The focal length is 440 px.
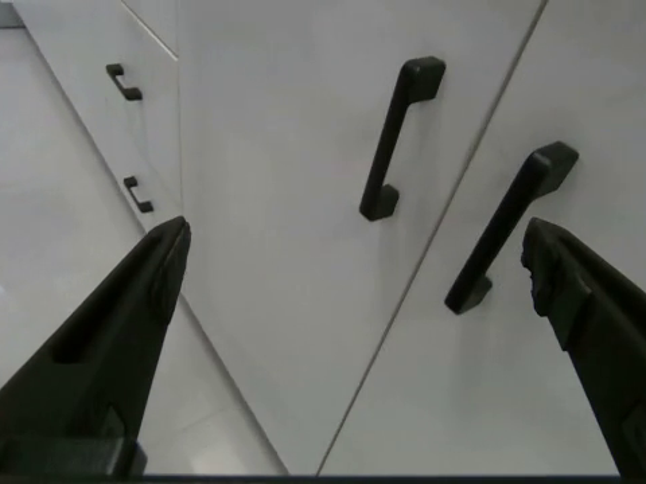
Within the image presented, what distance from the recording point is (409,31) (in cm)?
22.3

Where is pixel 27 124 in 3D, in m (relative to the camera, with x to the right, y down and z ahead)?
(-0.840, -0.335, 1.239)

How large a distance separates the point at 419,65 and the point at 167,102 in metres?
0.45

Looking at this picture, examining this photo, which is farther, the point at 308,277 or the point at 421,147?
the point at 308,277

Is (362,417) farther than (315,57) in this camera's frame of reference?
Yes

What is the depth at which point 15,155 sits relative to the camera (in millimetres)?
1143

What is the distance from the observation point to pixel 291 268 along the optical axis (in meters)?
0.41

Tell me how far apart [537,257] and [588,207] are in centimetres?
8.0

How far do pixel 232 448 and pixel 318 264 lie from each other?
495 millimetres

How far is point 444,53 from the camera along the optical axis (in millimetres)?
209

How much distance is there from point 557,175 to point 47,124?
1.43 m

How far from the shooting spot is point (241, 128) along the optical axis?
414mm

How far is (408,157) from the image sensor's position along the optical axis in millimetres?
248

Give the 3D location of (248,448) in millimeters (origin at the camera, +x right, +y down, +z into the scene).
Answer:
(-123, 340, 718)

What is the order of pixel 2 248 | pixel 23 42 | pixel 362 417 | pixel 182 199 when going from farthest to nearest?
pixel 23 42
pixel 2 248
pixel 182 199
pixel 362 417

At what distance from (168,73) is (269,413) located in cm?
45.3

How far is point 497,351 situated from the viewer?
0.756ft

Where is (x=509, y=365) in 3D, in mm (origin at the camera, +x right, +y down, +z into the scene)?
(97, 64, 226)

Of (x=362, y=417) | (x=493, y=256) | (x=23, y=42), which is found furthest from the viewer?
(x=23, y=42)

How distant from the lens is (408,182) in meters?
0.25

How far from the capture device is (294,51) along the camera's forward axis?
1.019ft

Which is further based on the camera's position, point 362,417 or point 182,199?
point 182,199

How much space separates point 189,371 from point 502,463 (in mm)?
660
